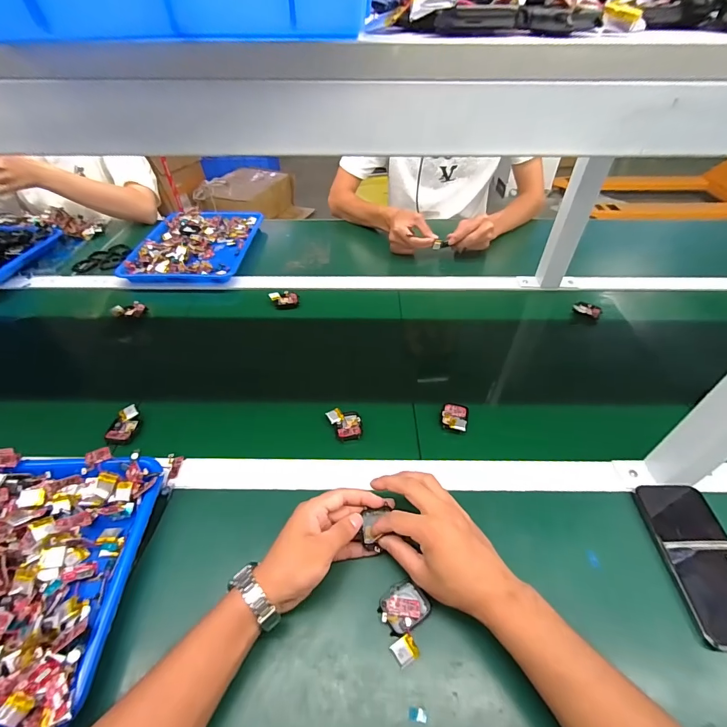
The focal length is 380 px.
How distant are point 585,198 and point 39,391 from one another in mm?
1392

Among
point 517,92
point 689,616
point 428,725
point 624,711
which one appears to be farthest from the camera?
point 689,616

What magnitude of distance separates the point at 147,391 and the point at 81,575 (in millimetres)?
1000

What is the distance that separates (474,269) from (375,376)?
0.668 metres

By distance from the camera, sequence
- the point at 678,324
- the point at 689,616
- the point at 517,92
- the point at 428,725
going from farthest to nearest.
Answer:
the point at 678,324 → the point at 689,616 → the point at 428,725 → the point at 517,92

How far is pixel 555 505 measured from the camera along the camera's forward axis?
0.446 meters

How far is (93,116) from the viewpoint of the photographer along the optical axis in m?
0.216

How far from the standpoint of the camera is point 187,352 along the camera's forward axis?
126.0 centimetres

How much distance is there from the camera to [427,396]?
1.333m

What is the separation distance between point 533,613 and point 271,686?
0.769 feet

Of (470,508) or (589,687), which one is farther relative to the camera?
(470,508)

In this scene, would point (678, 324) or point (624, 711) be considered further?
point (678, 324)

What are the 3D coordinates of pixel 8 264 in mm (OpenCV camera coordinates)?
(-708, -196, 750)

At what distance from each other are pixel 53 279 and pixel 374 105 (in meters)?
0.863

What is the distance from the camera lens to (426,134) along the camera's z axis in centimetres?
23.5

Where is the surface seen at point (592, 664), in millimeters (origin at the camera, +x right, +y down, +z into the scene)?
(177, 232, 291)

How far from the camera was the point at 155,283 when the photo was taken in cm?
76.7

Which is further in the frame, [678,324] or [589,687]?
[678,324]

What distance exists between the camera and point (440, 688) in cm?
33.0

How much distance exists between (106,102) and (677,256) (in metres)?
1.921

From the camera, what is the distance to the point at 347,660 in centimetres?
34.6

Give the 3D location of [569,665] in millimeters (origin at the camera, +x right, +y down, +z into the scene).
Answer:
(158, 232, 289)

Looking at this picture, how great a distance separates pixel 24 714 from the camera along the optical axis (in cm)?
29.3
